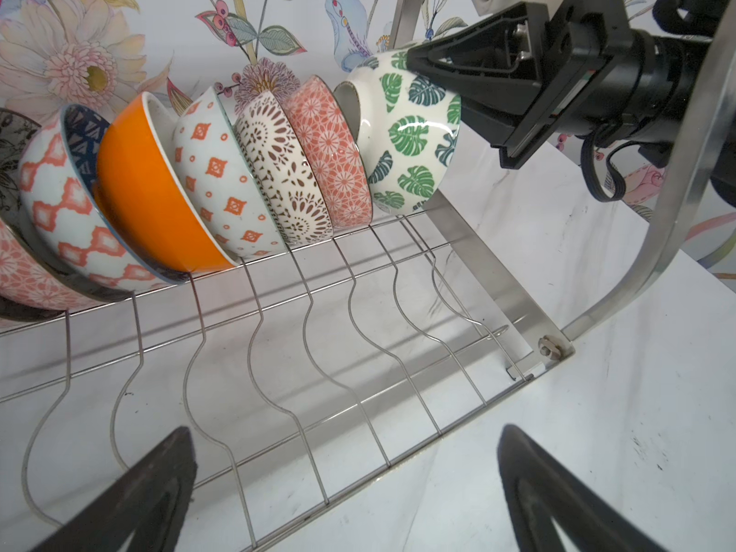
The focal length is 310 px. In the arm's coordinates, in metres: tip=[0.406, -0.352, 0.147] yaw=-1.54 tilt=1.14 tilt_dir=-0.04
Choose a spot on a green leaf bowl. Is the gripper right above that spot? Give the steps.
Green leaf bowl: pixel (407, 144)
Going straight down, the gripper lands at: (317, 488)
Error right in the image ≈ 0.038 m
Error up in the image ≈ 0.159 m
Image right, in the arm's axes = (cos(yaw), sin(yaw)) = (cos(-1.54), sin(-1.54)) = (0.031, -1.000)
Image up, in the arm's axes = (-sin(yaw), cos(yaw)) = (1.000, 0.031)
Move = error right × image right + error up × image up = 0.038 × (0.031, -1.000) + 0.159 × (1.000, 0.031) = (0.160, -0.033) m
Target = tip + move = (0.406, -0.352) + (0.160, -0.033) = (0.566, -0.385) m
Length of the move = √(0.160² + (-0.033)²) = 0.163 m
Lined up (within 0.02 m)? 0.163 ≥ 0.02, so no
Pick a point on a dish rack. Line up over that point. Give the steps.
Dish rack: pixel (492, 282)
Going straight down, the gripper lands at: (317, 488)
Error right in the image ≈ 0.126 m
Error up in the image ≈ 0.122 m
Image right, in the arm's axes = (cos(yaw), sin(yaw)) = (cos(-1.54), sin(-1.54)) = (0.031, -1.000)
Image up, in the arm's axes = (-sin(yaw), cos(yaw)) = (1.000, 0.031)
Move = error right × image right + error up × image up = 0.126 × (0.031, -1.000) + 0.122 × (1.000, 0.031) = (0.126, -0.122) m
Target = tip + move = (0.406, -0.352) + (0.126, -0.122) = (0.532, -0.474) m
Length of the move = √(0.126² + (-0.122)²) = 0.175 m
Lined up to begin with (within 0.02 m)? 0.175 ≥ 0.02, so no
